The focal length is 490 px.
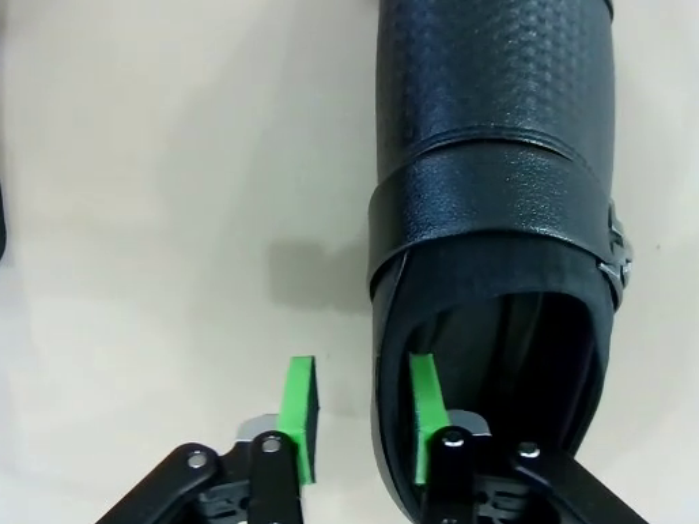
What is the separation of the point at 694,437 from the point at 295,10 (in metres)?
0.319

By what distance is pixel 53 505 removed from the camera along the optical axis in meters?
0.298

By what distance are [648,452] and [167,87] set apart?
1.051ft

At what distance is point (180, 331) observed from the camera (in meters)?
0.229

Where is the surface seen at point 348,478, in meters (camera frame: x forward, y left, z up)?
(0.258, 0.001, -0.120)

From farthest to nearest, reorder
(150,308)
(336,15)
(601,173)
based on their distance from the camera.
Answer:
1. (150,308)
2. (336,15)
3. (601,173)

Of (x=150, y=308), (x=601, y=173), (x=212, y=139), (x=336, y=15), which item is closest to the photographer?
(x=601, y=173)

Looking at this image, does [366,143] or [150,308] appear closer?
[366,143]

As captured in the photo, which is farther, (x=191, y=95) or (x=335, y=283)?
(x=335, y=283)

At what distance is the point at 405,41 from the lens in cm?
12.6

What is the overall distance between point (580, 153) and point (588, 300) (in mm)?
43

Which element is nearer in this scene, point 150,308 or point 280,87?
point 280,87

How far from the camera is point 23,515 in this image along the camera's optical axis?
1.022 feet

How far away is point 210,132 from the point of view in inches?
7.59

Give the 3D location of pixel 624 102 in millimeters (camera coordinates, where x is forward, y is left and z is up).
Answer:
(177, -115, 65)

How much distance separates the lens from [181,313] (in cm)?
22.5

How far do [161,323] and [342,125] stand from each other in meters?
0.127

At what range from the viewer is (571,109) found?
0.120m

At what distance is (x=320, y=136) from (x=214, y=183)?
0.049 meters

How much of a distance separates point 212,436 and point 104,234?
12.1 centimetres

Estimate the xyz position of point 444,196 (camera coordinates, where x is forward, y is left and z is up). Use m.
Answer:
(0.104, -0.020, 0.014)

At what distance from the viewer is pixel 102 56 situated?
0.182m

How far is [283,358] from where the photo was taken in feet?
0.755
